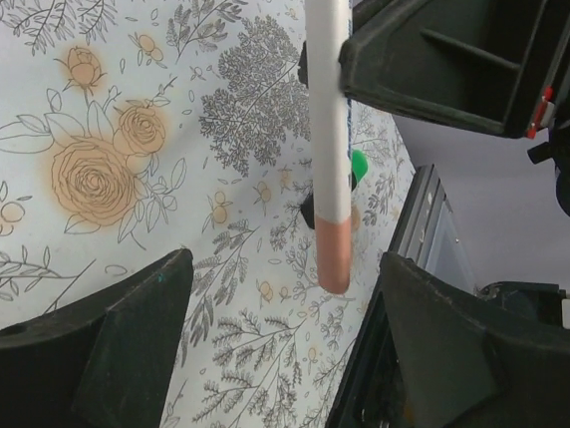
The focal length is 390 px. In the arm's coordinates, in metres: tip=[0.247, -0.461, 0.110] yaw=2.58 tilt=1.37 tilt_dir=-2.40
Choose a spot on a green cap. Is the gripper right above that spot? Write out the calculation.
Green cap: pixel (360, 162)
Where the gripper would land: (285, 260)
Error right in the image ≈ 0.187 m
Error up in the image ≈ 0.141 m
Image right, in the arm's axes = (cos(yaw), sin(yaw)) = (cos(2.58), sin(2.58)) = (-0.846, 0.533)
Image up, in the arm's axes = (-sin(yaw), cos(yaw)) = (-0.533, -0.846)
Move = error right × image right + error up × image up = 0.187 × (-0.846, 0.533) + 0.141 × (-0.533, -0.846) = (-0.233, -0.020) m
New position = tip + move = (0.247, -0.461) + (-0.233, -0.020) = (0.014, -0.481) m
Distance to move = √((-0.233)² + (-0.020)²) = 0.234 m
Lined up (within 0.02 m)? 0.234 ≥ 0.02, so no
